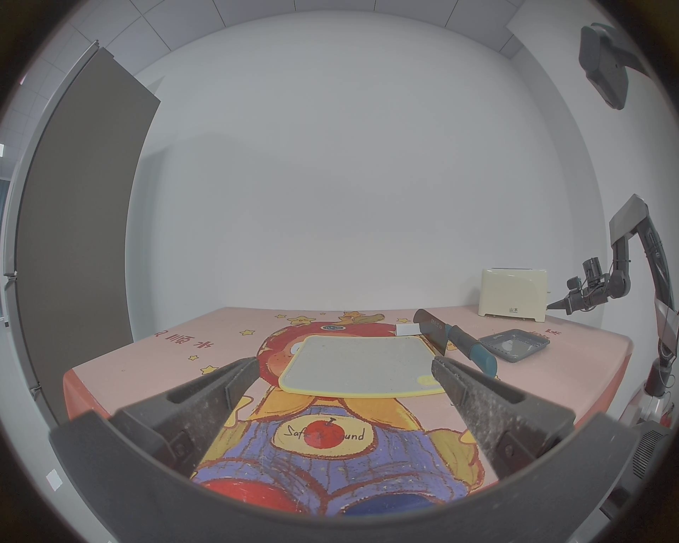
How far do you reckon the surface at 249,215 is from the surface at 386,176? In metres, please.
Somewhere around 0.55 metres.
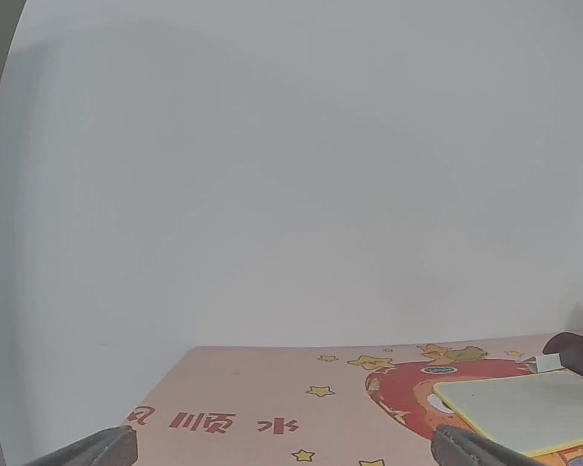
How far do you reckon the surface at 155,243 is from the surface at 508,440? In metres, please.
Somewhere around 0.66 metres.
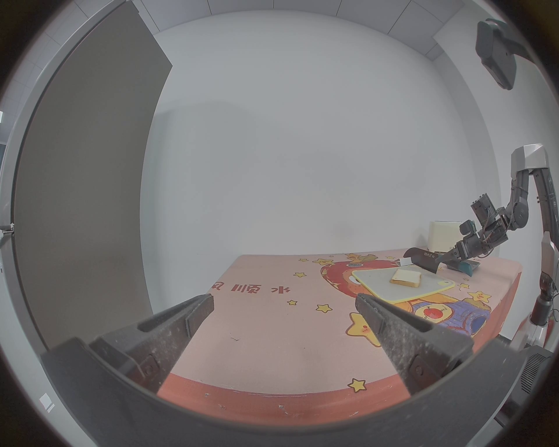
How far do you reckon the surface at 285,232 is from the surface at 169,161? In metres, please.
Somewhere around 0.69 metres.
